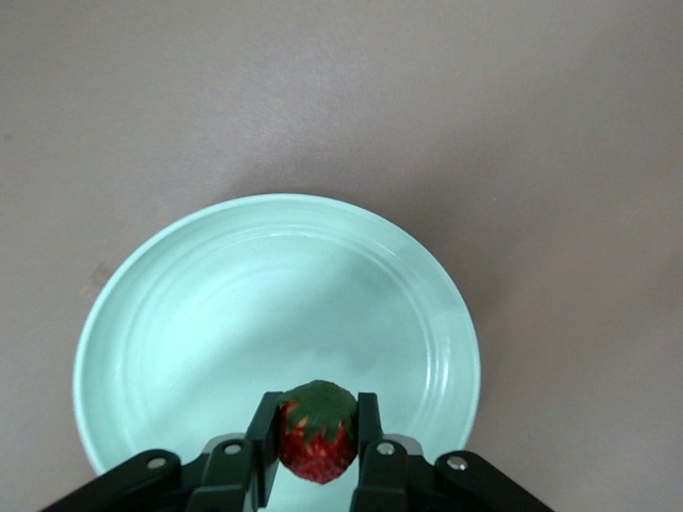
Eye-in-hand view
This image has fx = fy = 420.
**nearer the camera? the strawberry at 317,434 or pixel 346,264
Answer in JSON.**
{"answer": "strawberry at 317,434"}

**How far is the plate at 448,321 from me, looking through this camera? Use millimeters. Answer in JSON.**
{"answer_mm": 214}

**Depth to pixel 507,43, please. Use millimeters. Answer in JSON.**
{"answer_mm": 209}

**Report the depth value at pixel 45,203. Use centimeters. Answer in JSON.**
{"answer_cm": 20.0}

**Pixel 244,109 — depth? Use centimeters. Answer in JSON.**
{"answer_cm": 20.2}

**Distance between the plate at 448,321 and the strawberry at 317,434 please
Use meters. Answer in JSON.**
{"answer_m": 0.105}

